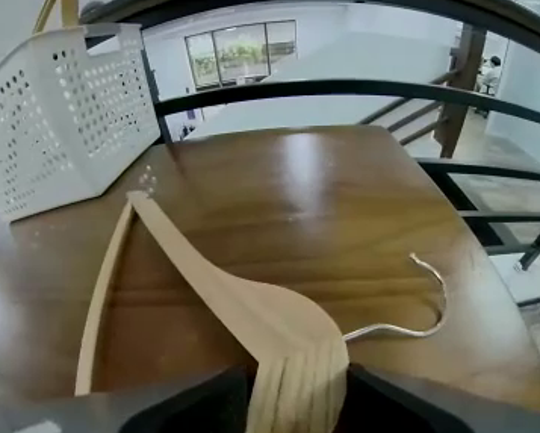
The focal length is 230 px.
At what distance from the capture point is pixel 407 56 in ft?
4.830

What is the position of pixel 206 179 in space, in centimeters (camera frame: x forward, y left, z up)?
(27.4, 7.5, 4.5)

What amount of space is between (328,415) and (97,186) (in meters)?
0.363

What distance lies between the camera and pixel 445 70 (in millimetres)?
1460

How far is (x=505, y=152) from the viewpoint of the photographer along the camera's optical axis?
2091mm

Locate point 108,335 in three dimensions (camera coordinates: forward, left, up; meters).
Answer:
(0.133, 0.117, -0.078)

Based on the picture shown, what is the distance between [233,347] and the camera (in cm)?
11.2

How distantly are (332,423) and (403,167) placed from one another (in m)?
0.259

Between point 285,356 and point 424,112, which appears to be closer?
point 285,356

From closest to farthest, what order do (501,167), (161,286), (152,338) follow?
(152,338), (161,286), (501,167)

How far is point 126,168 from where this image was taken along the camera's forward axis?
0.352 meters

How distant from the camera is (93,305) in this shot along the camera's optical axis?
0.498ft

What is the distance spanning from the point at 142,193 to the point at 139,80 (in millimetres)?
248

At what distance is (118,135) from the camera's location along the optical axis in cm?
33.0

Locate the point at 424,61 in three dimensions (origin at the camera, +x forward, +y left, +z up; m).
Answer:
(1.462, -1.179, 1.308)

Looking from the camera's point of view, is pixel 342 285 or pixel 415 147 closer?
pixel 342 285

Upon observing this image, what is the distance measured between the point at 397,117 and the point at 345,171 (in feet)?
6.305

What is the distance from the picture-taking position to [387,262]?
146 millimetres

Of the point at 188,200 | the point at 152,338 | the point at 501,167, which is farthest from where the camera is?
the point at 501,167

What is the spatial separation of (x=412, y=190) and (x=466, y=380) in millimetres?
178

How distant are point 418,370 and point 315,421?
65 mm

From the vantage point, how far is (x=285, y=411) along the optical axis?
0.257 ft

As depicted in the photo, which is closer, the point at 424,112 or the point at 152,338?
the point at 152,338
